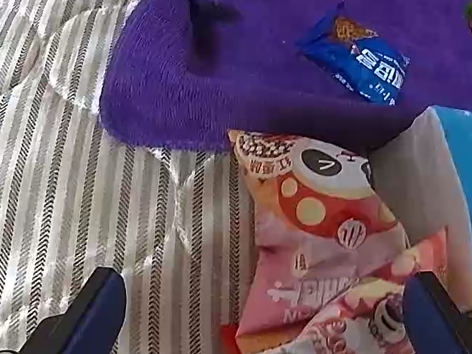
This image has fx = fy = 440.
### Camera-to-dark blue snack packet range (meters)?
Approximately 0.229 m

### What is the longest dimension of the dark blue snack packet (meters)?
Approximately 0.060 m

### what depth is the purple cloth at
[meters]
Approximately 0.244 m

